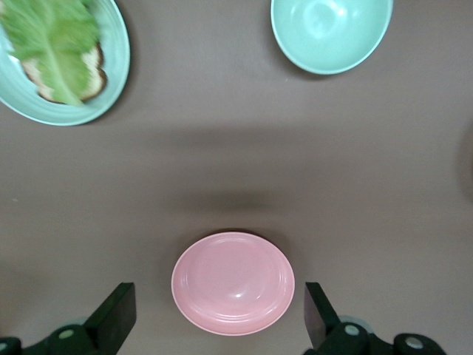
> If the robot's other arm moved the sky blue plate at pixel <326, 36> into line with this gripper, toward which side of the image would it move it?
left
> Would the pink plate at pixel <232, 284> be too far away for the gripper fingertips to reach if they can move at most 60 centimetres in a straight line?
no
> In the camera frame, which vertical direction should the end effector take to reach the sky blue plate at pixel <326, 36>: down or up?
up
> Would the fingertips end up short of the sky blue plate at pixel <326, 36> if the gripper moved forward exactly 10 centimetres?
yes
